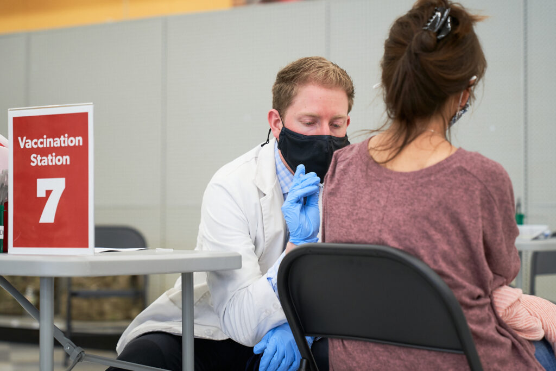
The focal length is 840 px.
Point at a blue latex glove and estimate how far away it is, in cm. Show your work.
Pixel: (300, 211)
Endpoints: (301, 244), (303, 165)
Apparent span = √((303 - 301)² + (244 - 165)²) = 79 px
Real span ≈ 15.8 cm
Depth = focal length · real span / apparent span = 840 · 15.8 / 79 = 168.0 cm
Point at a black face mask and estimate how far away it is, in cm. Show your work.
Pixel: (309, 150)
Endpoints: (278, 146), (348, 144)
Apparent span = √((348 - 278)² + (146 - 144)²) = 70 px
Real span ≈ 15.0 cm
Depth = focal length · real span / apparent span = 840 · 15.0 / 70 = 180.0 cm
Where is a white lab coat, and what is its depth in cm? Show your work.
Pixel: (238, 232)
Endpoints: (200, 337), (275, 140)
Apparent span = √((275 - 200)² + (337 - 140)²) = 211 px
Real span ≈ 44.5 cm
Depth = focal length · real span / apparent span = 840 · 44.5 / 211 = 177.2 cm
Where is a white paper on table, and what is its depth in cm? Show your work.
Pixel: (118, 250)
Endpoints: (94, 250), (147, 249)
Apparent span = √((147 - 94)² + (250 - 249)²) = 53 px
Real span ≈ 9.7 cm
Depth = focal length · real span / apparent span = 840 · 9.7 / 53 = 153.7 cm
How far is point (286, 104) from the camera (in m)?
1.86
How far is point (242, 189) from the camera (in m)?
1.80
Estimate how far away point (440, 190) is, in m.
1.32
